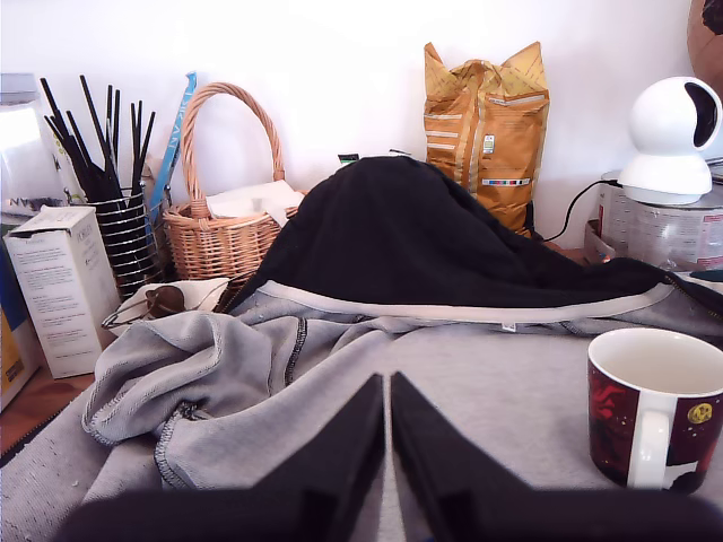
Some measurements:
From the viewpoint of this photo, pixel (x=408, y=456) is 3.8 inches away.
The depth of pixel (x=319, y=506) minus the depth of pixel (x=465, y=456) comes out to -0.9 inches.
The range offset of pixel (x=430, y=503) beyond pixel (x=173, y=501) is 0.9 inches.
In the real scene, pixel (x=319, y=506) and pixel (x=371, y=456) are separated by 1.6 inches, point to point.
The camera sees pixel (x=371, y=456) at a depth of 4.1 inches.
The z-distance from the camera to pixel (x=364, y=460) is 3.8 inches.
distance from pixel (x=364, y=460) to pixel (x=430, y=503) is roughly 0.8 inches
